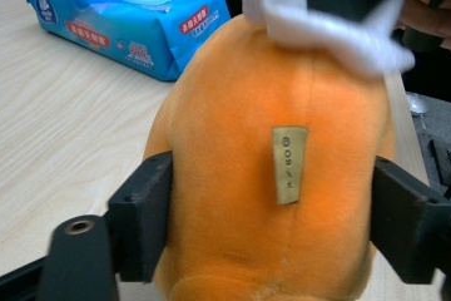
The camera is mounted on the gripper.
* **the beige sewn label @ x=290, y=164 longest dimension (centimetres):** 2.0
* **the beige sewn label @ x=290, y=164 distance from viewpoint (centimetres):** 7.1
